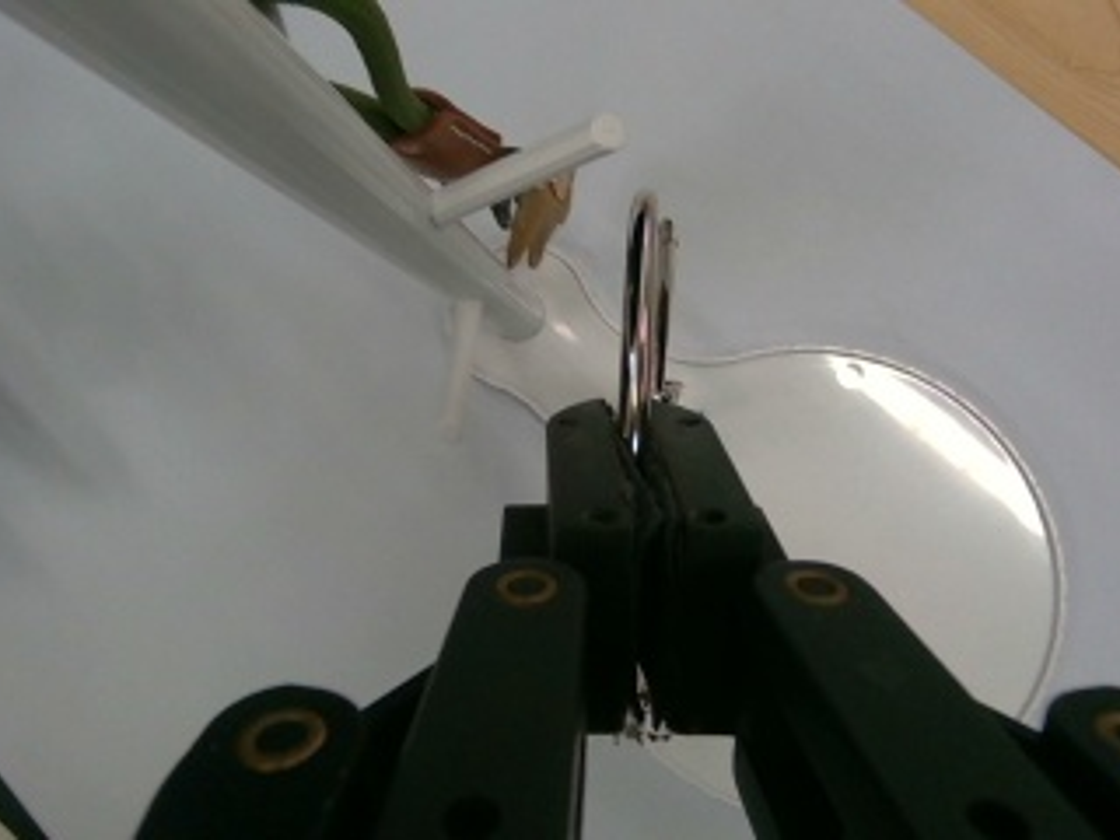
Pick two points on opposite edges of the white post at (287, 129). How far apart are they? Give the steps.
Real span: about 1.9 cm
Edges: (259, 173), (320, 79)
Apparent span = sqrt((320 - 259)^2 + (173 - 79)^2) = 112 px
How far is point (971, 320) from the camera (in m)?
0.27
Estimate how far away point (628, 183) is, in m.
0.30
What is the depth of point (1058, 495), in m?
0.27
